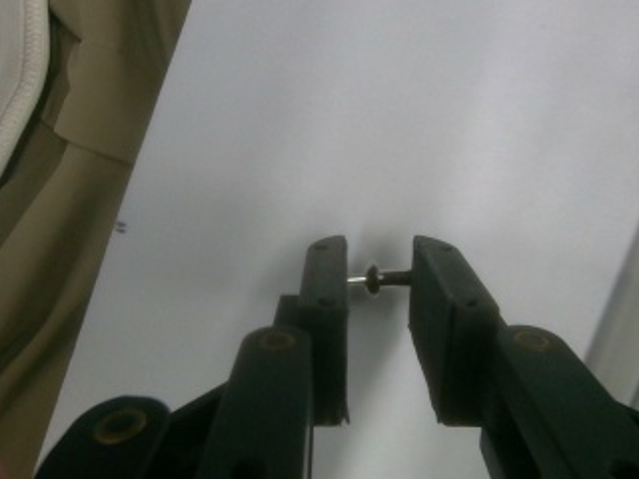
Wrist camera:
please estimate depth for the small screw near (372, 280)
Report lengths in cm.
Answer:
In camera coordinates, the small screw near (372, 280) has a depth of 9.9cm.
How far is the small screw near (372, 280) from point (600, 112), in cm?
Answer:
distance from the small screw near (372, 280) to point (600, 112) is roughly 7.6cm
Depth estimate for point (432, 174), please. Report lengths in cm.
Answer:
From the viewpoint of this photo, point (432, 174) is 11.3cm away.
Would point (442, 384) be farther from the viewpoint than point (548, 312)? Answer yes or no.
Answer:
no
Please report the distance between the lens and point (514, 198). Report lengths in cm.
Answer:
The camera is separated from point (514, 198) by 11.3cm.
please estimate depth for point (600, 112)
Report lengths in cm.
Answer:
Point (600, 112) lies at roughly 11.1cm from the camera.
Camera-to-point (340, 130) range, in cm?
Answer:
The range from the camera to point (340, 130) is 11.3cm.
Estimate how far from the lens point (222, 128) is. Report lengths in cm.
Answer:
The z-distance from the camera to point (222, 128) is 11.4cm.
